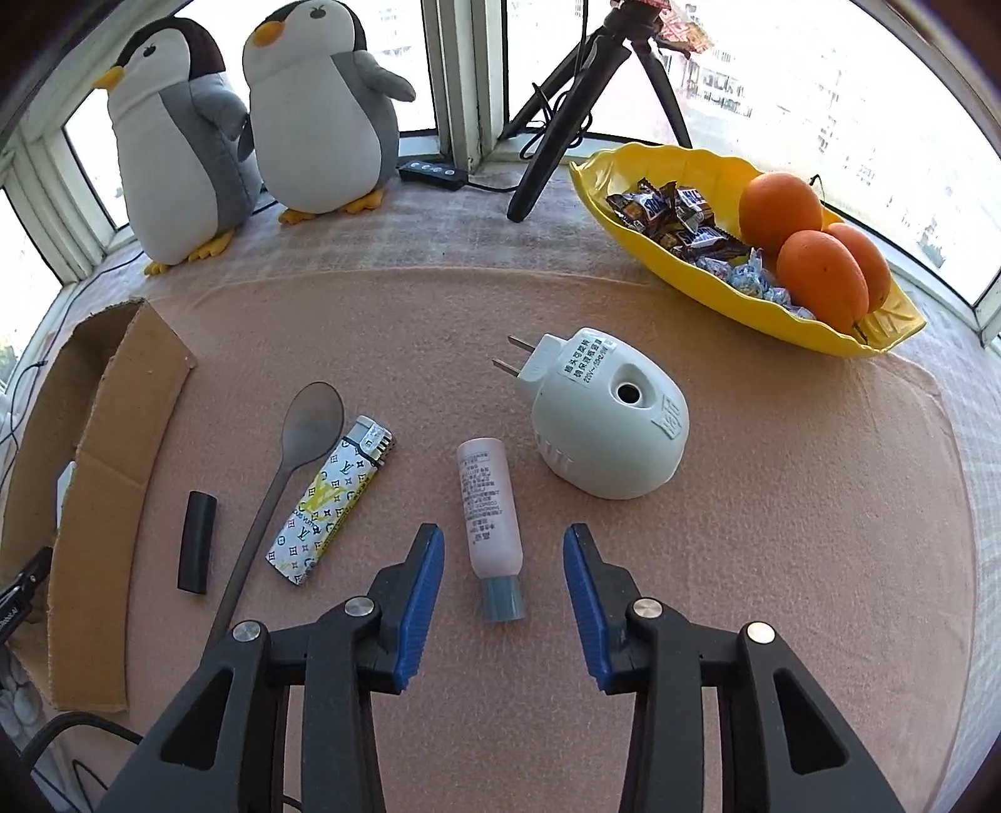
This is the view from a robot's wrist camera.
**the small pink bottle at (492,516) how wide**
about 0.020 m

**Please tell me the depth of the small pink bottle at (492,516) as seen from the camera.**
about 0.140 m

